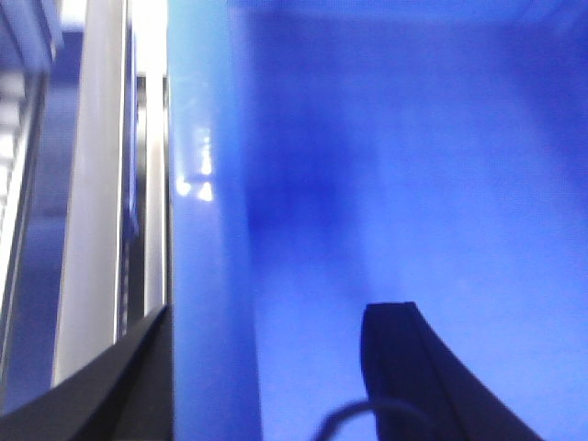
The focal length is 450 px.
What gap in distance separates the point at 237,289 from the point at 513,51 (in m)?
0.318

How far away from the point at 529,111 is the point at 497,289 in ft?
0.431

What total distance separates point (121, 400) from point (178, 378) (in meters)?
0.011

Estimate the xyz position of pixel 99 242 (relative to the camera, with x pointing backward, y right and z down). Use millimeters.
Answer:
(-311, -125, 28)

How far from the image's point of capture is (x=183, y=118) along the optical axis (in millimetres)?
107

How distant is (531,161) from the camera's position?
1.004 feet

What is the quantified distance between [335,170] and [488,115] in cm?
11.8

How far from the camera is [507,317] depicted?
0.266m

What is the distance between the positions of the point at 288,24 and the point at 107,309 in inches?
8.77

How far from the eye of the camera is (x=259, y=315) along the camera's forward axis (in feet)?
0.824

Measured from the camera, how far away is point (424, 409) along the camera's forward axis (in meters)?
0.078

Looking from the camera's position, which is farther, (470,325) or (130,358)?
(470,325)

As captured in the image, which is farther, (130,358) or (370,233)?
(370,233)

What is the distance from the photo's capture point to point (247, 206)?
268 millimetres

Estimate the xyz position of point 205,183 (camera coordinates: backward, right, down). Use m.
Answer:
(-0.103, -0.018, -0.004)

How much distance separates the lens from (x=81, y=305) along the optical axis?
292 millimetres

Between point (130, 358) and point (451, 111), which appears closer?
point (130, 358)

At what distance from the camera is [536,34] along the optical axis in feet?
1.092

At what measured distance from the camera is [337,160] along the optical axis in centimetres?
28.4

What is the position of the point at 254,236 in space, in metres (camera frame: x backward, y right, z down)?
(-0.265, -0.017, 0.021)
